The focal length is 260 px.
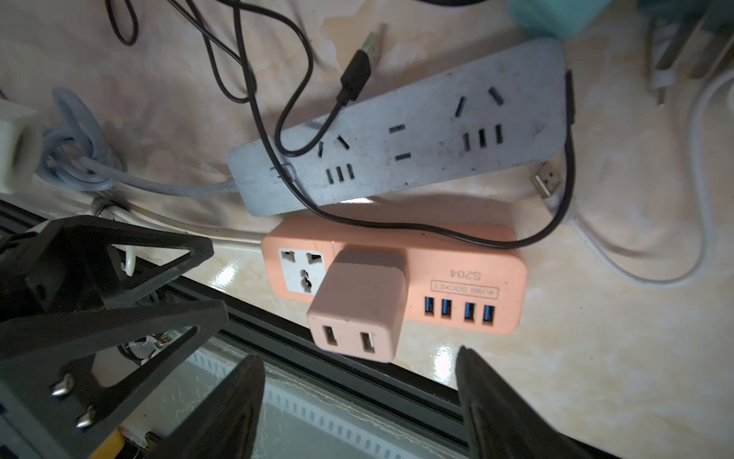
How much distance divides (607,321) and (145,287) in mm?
312

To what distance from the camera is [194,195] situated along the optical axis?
0.621ft

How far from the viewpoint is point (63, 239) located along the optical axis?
153mm

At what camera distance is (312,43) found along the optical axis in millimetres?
146

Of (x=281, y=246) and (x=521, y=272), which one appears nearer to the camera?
(x=521, y=272)

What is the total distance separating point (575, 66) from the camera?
0.377ft

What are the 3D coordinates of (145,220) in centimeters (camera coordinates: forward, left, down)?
(25.3, 21.1, -0.2)

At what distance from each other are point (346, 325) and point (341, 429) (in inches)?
9.45

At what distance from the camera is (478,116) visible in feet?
0.36

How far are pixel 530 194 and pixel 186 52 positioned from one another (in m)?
0.23

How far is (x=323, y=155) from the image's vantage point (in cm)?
14.1

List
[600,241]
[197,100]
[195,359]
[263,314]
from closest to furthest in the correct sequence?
[600,241], [197,100], [263,314], [195,359]

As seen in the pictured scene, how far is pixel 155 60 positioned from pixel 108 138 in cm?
9.9

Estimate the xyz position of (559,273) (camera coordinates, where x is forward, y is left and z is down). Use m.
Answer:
(0.151, -0.118, 0.028)

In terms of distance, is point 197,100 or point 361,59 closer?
point 361,59

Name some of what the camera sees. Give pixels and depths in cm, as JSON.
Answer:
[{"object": "orange power strip", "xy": [476, 274], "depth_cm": 13.6}, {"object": "pink charger", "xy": [360, 306], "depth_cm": 11.3}]

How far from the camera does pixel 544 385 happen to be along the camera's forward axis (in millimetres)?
183

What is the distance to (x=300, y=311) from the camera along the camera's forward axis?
0.776ft
